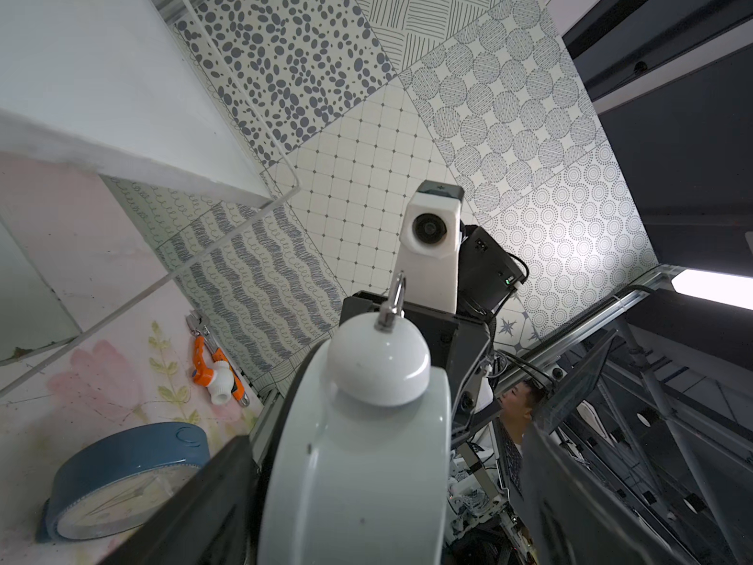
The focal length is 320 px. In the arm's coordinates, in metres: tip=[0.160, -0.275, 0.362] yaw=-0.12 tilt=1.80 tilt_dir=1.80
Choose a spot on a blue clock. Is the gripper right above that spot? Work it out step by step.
Blue clock: at (116, 482)
Spot straight below the gripper: (389, 452)
Error right in the image ≈ -0.031 m
Error up in the image ≈ 0.167 m, ignoring height (the point only appears below the landing spot because of the viewpoint)
Image right, in the arm's axes = (cos(yaw), sin(yaw)) = (cos(-0.12), sin(-0.12)) = (0.993, -0.120)
Image up, in the arm's axes = (-sin(yaw), cos(yaw)) = (0.120, 0.993)
Move = error right × image right + error up × image up = -0.031 × (0.993, -0.120) + 0.167 × (0.120, 0.993) = (-0.011, 0.170) m
New position = tip + move = (0.160, -0.275) + (-0.011, 0.170) = (0.149, -0.105) m
Distance to move = √((-0.011)² + 0.170²) = 0.170 m
Lined up (within 0.02 m)? 0.170 ≥ 0.02, so no
